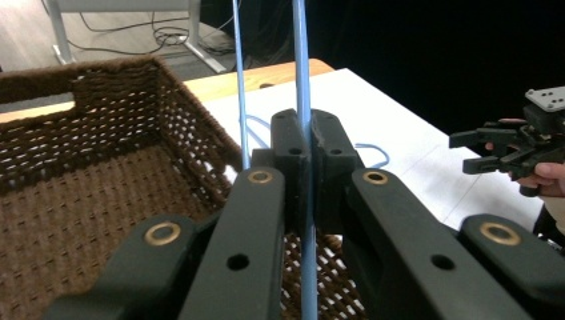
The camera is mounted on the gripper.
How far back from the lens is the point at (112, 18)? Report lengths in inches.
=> 79.0 inches
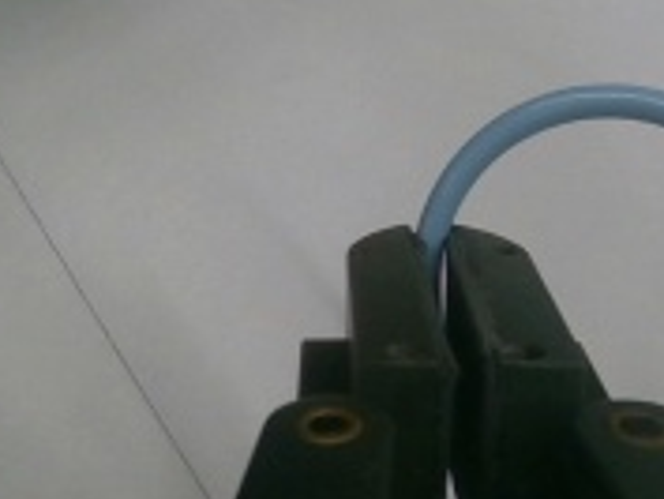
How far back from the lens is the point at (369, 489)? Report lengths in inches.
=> 2.4 inches
